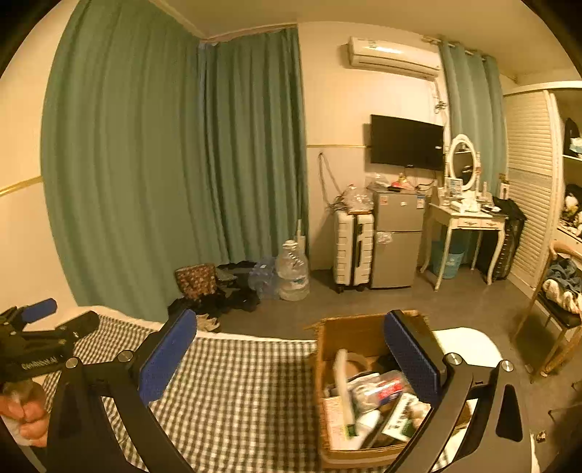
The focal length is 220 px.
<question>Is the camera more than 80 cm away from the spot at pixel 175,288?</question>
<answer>Yes</answer>
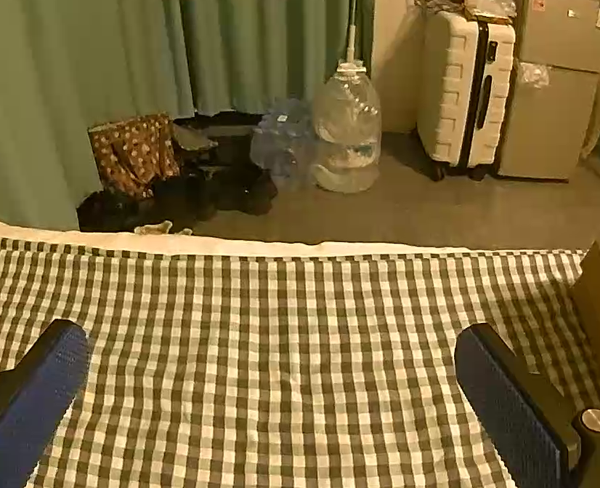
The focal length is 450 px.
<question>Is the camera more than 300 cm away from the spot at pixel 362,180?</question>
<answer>No</answer>
